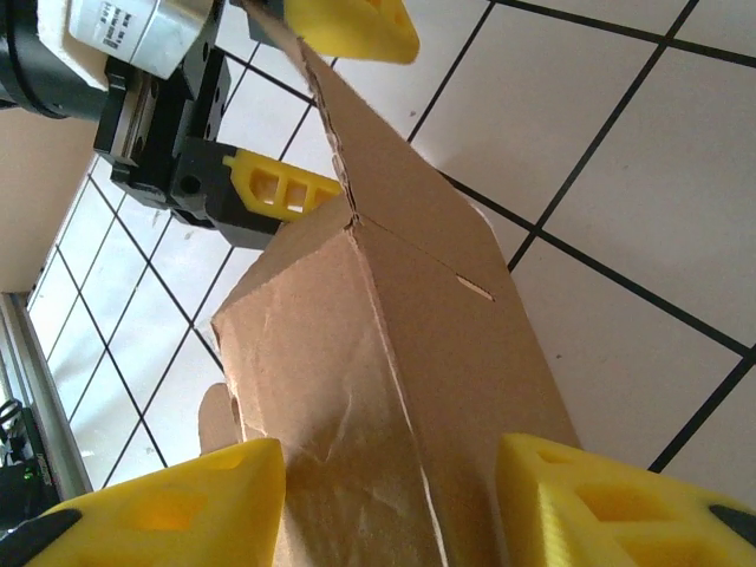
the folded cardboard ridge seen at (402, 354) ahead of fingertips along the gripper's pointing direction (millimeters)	7
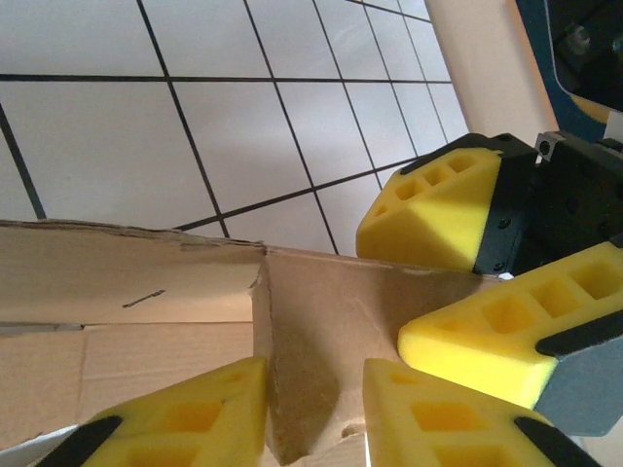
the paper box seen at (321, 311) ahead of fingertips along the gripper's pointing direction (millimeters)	16
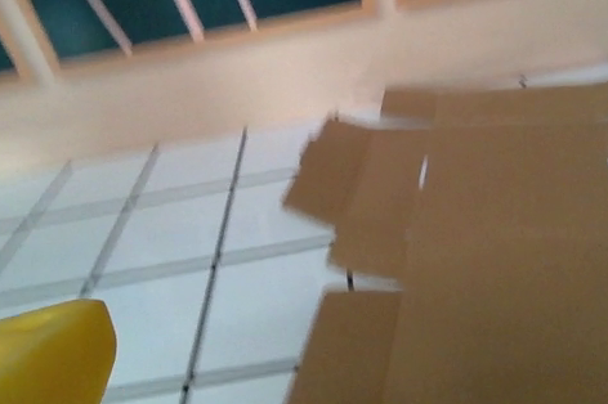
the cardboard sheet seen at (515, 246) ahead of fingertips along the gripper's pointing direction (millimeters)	204
